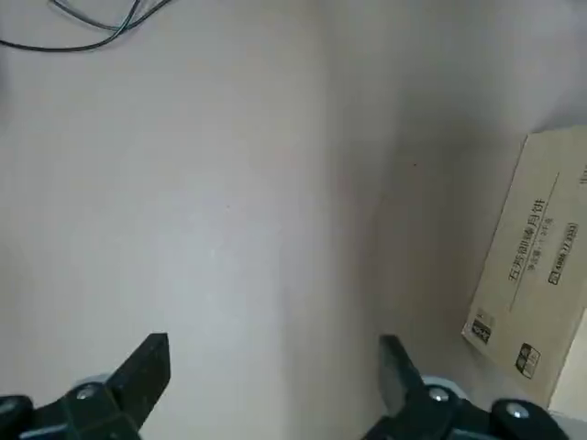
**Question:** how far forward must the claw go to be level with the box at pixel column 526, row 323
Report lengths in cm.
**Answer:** 29.5

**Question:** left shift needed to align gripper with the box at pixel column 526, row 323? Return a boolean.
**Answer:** false

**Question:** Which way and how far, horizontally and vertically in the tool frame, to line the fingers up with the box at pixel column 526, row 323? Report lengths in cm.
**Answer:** 30.5 right; 11.5 down

